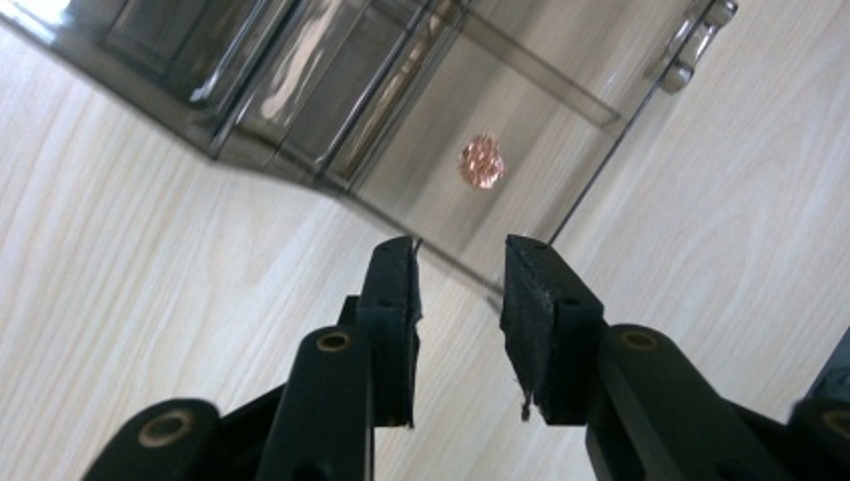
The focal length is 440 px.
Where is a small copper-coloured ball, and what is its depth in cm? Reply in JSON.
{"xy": [482, 161], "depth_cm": 19.8}
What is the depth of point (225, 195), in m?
0.207
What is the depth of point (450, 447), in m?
0.203
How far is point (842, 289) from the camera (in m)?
0.188
